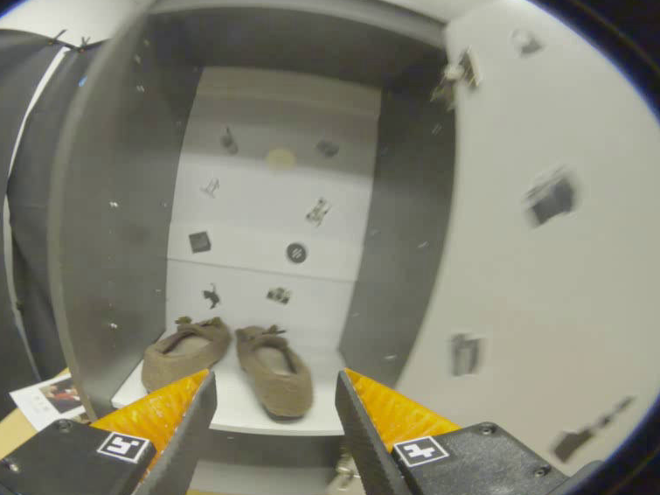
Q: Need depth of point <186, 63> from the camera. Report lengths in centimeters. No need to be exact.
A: 32cm.
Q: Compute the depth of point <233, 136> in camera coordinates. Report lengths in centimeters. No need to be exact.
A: 44cm.
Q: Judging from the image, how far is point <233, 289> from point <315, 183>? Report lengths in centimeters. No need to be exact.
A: 26cm.
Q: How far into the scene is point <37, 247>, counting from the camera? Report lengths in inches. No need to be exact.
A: 19in.
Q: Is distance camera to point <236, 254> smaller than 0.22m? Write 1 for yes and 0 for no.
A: 0
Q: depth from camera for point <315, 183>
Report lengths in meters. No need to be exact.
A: 0.49m.
